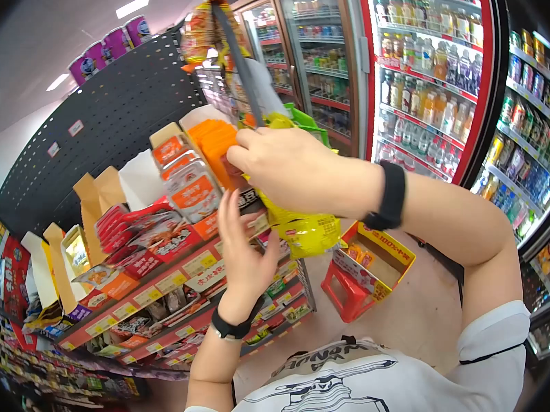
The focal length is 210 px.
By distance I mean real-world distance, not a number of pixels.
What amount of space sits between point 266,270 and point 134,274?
25.7cm

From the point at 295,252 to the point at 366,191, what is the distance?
27.1cm

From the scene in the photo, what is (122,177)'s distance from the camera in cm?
34.6

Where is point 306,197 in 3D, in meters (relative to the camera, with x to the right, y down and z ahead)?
(0.027, -0.007, 0.178)

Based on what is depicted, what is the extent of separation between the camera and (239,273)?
0.274 meters

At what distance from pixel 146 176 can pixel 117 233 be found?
14.5 centimetres

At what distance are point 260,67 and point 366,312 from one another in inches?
57.42

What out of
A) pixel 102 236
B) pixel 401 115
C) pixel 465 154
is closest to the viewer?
pixel 102 236

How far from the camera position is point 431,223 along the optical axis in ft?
0.475

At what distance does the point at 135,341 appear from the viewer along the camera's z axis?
424mm

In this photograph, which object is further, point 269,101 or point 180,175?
point 180,175

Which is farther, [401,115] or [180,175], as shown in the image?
[401,115]

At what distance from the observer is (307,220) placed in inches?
14.87

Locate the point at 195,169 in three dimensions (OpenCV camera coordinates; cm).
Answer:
(-12.0, -5.6, 30.2)

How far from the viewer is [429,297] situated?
3.780 ft

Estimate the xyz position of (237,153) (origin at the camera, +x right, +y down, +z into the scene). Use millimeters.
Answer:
(-36, -51, 200)

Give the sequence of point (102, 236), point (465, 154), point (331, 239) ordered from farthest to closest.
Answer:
1. point (465, 154)
2. point (331, 239)
3. point (102, 236)

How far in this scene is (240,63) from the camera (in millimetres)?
220

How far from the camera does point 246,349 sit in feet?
3.589

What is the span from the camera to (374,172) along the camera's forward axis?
15.8cm

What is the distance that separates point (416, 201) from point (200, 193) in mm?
269

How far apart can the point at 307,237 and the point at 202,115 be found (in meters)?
0.343
